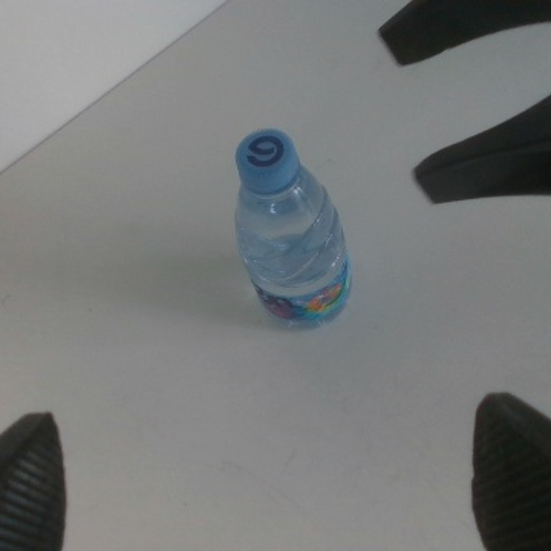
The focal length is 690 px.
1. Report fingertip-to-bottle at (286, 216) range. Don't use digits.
twenty-six centimetres
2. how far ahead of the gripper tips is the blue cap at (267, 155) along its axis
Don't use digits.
twenty-five centimetres
